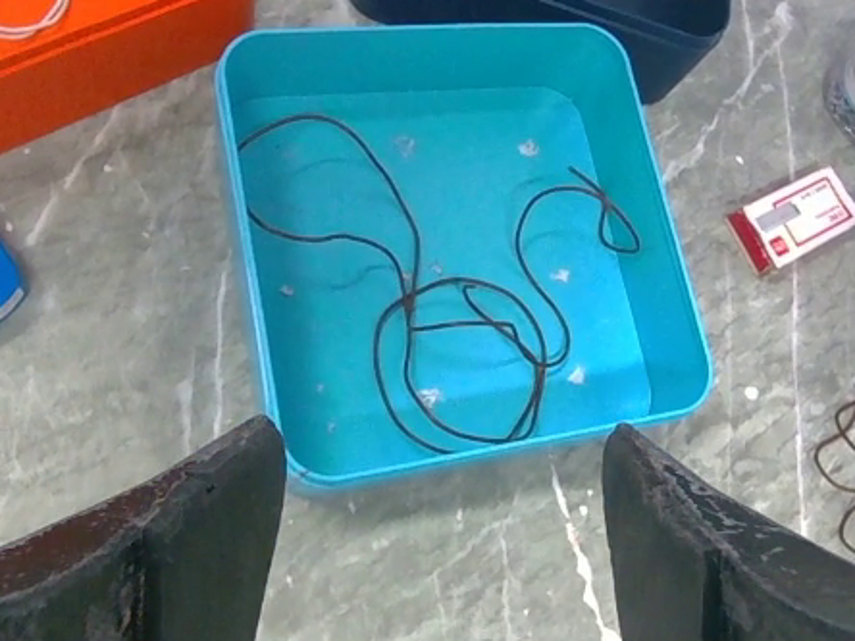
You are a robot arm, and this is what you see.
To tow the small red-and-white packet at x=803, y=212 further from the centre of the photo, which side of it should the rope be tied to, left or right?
right

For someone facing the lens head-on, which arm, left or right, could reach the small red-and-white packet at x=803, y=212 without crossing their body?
left

